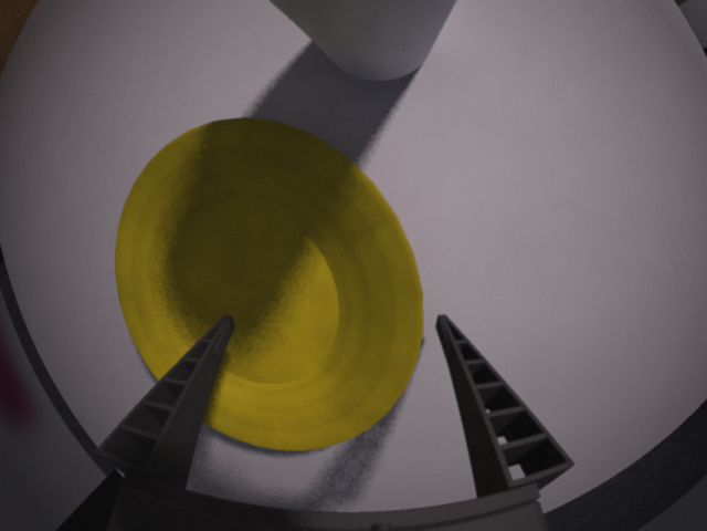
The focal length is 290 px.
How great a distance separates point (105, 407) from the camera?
0.823ft

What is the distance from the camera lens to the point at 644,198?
11.4 cm

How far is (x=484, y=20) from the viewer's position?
11.0 cm

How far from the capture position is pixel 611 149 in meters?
0.11

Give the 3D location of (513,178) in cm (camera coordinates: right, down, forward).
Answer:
(8.2, -4.5, 13.0)

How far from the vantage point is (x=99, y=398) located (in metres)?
0.25

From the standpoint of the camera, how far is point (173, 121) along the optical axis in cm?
15.1

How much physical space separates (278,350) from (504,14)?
0.24 m

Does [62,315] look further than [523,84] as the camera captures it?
Yes

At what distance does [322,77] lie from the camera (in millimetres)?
133

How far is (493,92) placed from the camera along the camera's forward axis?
121mm

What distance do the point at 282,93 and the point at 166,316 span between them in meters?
0.17

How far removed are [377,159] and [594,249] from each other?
137 mm

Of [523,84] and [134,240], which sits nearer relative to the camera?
[523,84]

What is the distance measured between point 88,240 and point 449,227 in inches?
11.61

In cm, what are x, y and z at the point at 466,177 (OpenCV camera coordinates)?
(5.7, -4.4, 13.4)

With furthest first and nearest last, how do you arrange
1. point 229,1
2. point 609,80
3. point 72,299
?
point 72,299, point 229,1, point 609,80
